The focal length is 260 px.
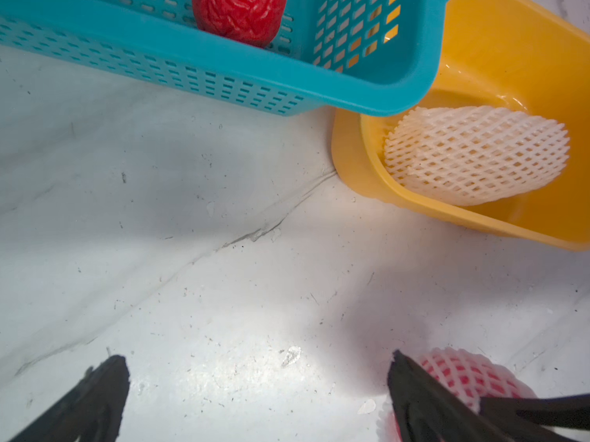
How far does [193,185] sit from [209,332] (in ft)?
0.34

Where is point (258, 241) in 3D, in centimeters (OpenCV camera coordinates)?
(-3.0, 1.6, 20.9)

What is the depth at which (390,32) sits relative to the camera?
156 mm

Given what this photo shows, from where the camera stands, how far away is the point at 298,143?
224mm

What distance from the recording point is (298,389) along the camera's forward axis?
21.8 centimetres

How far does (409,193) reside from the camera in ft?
0.58

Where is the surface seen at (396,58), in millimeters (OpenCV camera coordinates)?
(50, -78, 143)

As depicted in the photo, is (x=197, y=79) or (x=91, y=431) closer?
(x=91, y=431)

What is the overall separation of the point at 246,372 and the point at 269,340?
1.11 inches

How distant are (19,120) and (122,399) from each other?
0.613 ft

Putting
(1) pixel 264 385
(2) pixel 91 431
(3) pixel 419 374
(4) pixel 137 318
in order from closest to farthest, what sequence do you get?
(2) pixel 91 431 → (3) pixel 419 374 → (4) pixel 137 318 → (1) pixel 264 385

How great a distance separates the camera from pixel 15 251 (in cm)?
15.2

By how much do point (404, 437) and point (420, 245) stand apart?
0.636 ft

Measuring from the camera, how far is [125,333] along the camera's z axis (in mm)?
174

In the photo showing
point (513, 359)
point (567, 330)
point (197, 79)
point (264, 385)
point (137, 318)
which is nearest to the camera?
point (197, 79)

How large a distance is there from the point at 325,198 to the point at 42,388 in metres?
0.24

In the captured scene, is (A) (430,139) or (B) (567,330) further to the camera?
(B) (567,330)

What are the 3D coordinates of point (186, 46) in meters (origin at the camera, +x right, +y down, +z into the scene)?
(-0.042, -0.063, 0.097)

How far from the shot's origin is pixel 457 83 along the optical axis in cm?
28.2

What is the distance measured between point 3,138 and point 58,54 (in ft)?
0.21

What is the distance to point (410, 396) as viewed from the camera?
91 millimetres

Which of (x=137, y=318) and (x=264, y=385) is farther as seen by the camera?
(x=264, y=385)

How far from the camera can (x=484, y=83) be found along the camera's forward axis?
290 mm
